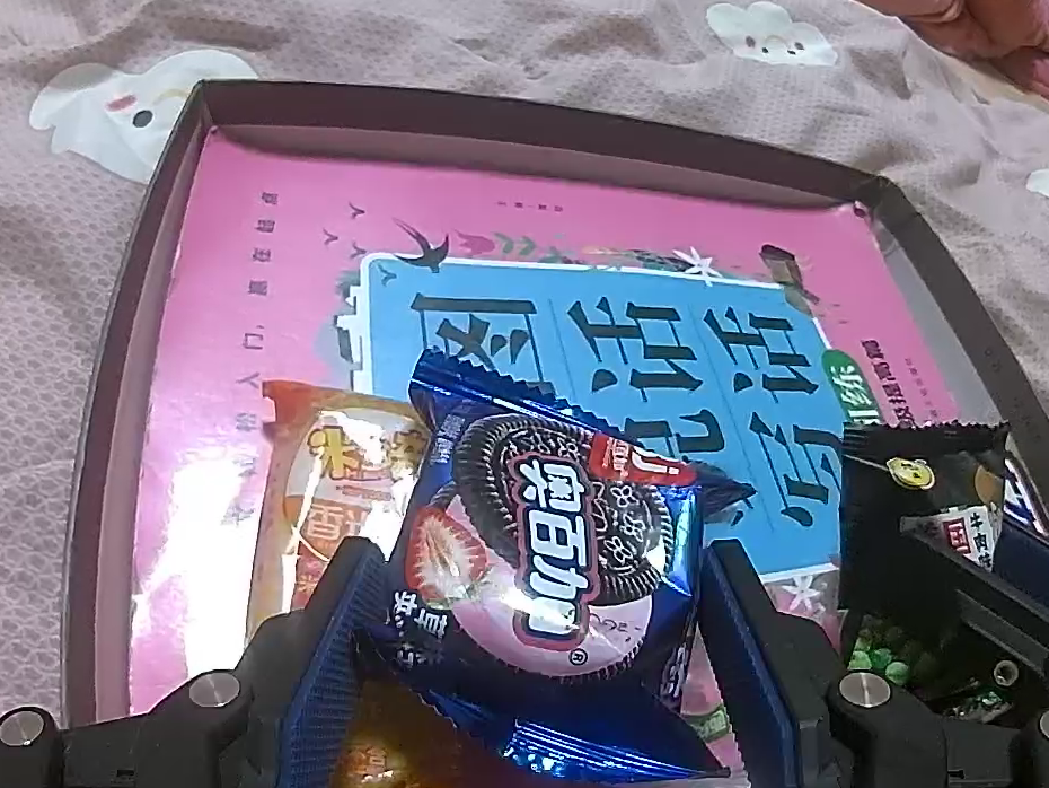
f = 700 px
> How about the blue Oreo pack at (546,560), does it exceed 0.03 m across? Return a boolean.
True
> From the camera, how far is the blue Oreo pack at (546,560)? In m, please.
I'd estimate 0.103 m.
